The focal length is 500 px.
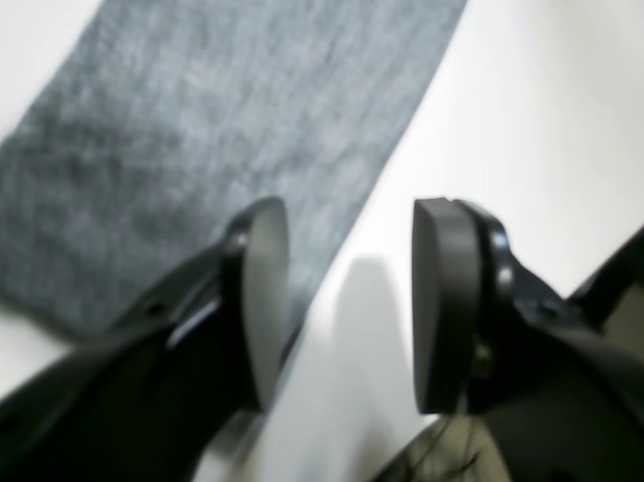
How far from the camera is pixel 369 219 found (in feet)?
0.61

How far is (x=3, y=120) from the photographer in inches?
7.69

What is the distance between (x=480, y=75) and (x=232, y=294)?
0.16m

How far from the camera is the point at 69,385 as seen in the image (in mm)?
66

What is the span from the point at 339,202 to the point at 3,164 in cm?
11.4

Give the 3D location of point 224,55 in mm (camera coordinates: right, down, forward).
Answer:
(-35, -69, 195)

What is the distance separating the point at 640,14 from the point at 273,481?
10.04 inches

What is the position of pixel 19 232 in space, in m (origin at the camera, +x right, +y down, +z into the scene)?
(-0.097, -0.002, 0.171)

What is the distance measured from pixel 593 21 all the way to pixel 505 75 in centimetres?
5.7

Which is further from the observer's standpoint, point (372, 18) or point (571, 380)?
point (372, 18)

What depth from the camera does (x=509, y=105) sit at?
0.673ft

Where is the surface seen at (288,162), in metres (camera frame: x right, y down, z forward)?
(-0.012, -0.029, 0.189)

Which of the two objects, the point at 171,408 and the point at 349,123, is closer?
the point at 171,408

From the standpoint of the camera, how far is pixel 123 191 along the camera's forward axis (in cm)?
17.9

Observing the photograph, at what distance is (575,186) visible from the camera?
0.644 feet

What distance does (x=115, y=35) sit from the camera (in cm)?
19.6

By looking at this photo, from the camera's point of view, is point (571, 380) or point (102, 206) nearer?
point (571, 380)

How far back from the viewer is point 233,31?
19.6 centimetres

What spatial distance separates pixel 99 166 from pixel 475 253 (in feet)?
0.46

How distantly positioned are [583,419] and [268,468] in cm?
11.4

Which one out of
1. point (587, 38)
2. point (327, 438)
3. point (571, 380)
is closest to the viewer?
point (571, 380)

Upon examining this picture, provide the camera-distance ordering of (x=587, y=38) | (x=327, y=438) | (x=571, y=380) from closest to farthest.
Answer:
1. (x=571, y=380)
2. (x=327, y=438)
3. (x=587, y=38)

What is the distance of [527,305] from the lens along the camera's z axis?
82 millimetres
